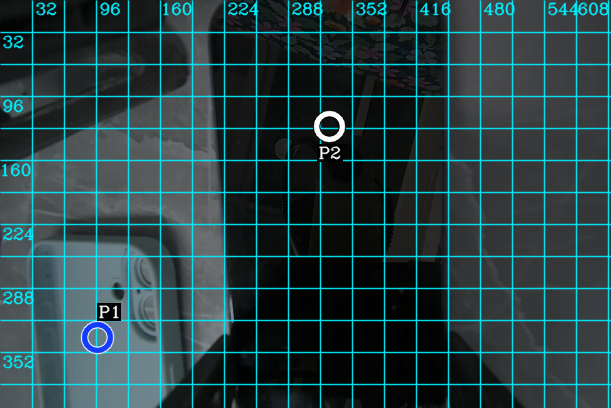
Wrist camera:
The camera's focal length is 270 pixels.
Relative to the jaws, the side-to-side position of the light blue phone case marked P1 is 111 mm left.
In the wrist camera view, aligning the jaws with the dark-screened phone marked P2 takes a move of 0 mm left and 64 mm up.
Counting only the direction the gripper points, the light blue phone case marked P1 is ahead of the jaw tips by 26 mm.
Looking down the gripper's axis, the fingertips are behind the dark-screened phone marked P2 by 33 mm.
